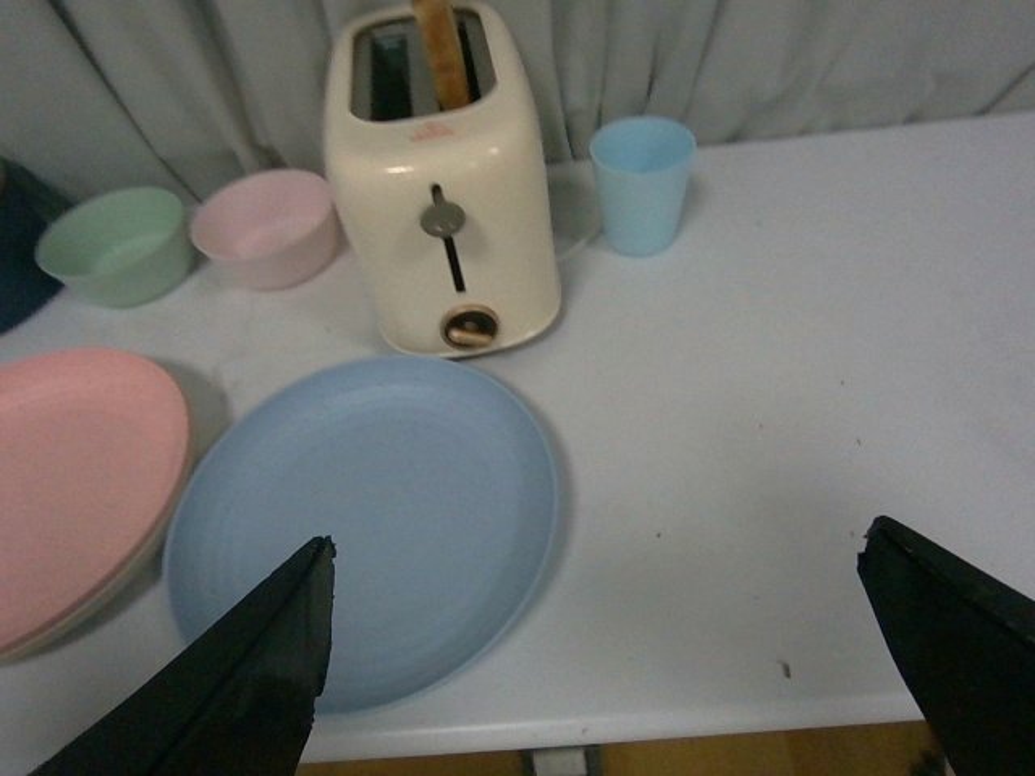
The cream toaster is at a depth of 0.35 m.
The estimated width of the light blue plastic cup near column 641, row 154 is 0.06 m.
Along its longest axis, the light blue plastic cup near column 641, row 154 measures 0.10 m.
